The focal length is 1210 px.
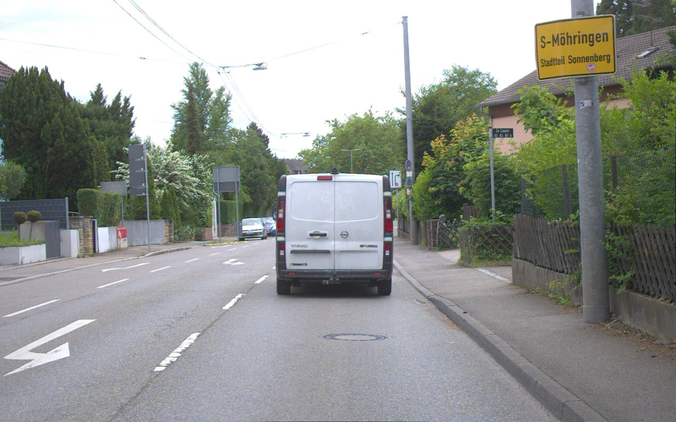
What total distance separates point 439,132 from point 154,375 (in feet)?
117

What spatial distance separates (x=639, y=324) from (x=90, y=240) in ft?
105

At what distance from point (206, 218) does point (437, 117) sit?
27.4 metres

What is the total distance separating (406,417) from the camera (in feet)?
27.0

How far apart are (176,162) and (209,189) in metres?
2.88

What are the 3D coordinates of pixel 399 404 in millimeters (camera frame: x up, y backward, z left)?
(-1435, -8814, -463)

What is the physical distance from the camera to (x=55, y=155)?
1906 inches

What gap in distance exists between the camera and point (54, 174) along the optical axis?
159 feet

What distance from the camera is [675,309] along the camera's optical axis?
10475 mm

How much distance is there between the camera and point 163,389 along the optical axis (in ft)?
31.0

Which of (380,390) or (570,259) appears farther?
(570,259)

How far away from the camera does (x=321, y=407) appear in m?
8.56

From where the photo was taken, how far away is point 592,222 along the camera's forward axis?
564 inches

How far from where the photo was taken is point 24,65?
180 feet

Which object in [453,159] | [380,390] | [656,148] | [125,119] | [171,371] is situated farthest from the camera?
[125,119]

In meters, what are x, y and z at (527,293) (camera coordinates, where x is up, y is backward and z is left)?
(-1.24, -17.41, -2.78)

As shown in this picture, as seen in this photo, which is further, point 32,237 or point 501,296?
point 32,237

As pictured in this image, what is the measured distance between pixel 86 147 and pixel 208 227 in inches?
982

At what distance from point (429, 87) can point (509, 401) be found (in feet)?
123

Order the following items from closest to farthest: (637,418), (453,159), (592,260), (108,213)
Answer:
(637,418), (592,260), (453,159), (108,213)

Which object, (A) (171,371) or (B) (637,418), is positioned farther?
(A) (171,371)

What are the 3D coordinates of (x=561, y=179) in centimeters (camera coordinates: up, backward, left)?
(39, -1705, -320)

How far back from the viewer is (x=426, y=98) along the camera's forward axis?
46.7 metres
